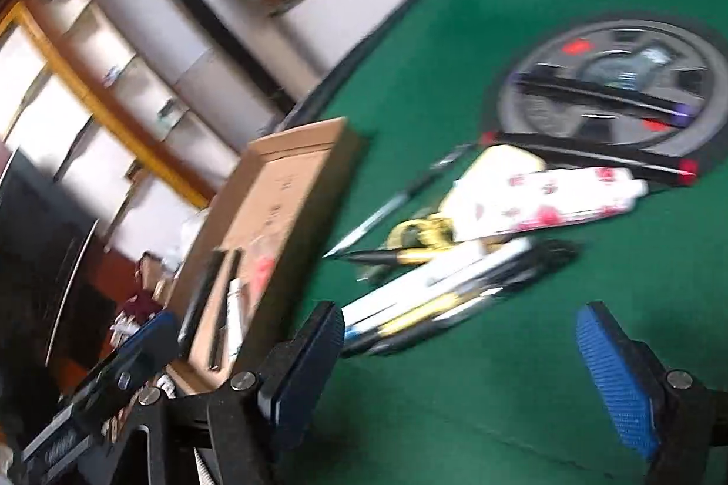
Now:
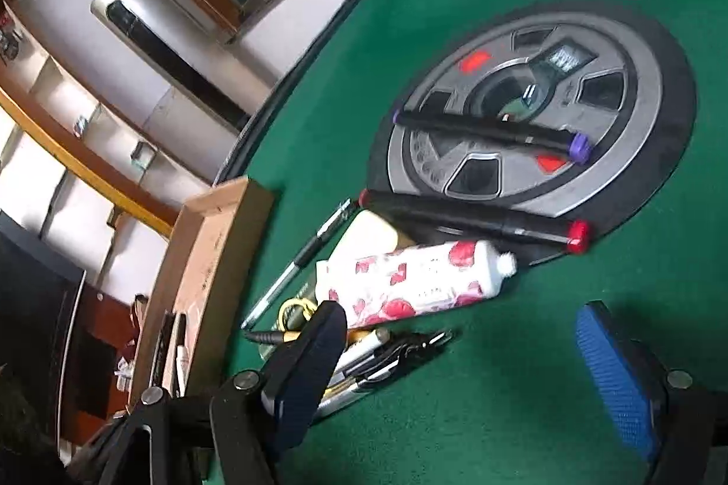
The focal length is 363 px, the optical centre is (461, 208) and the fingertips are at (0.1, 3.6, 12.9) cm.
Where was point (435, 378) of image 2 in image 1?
[572, 281]
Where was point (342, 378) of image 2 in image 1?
[472, 286]
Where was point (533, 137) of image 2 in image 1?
[644, 102]
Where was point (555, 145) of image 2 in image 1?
[663, 110]
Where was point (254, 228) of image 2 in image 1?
[341, 169]
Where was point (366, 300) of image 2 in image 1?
[519, 208]
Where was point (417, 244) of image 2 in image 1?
[560, 168]
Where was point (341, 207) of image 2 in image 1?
[458, 148]
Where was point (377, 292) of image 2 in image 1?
[529, 202]
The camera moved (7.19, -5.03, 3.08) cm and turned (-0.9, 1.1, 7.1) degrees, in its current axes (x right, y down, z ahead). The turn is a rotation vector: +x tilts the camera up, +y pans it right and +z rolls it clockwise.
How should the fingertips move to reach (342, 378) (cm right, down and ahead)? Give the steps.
Match in image 1: (472, 286)
Lens distortion: too large to triangulate
Depth by eye ≈ 16.9 cm
Right of the camera ≈ -6.3 cm
Down from the camera ≈ 9.0 cm
From the fingertips = (right, down, depth) - fingertips = (-6.3, 9.0, 16.9) - (0.1, 3.6, 12.9) = (-6.4, 5.4, 4.0) cm
Between the fingers? no
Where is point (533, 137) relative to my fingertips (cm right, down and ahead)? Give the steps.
Match in image 1: (644, 102)
Lens distortion: too large to triangulate
Depth by eye ≈ 17.9 cm
Right of the camera ≈ 3.7 cm
Down from the camera ≈ -3.6 cm
From the fingertips = (right, down, depth) - fingertips = (3.7, -3.6, 17.9) - (0.1, 3.6, 12.9) = (3.6, -7.2, 5.0) cm
Between the fingers? no
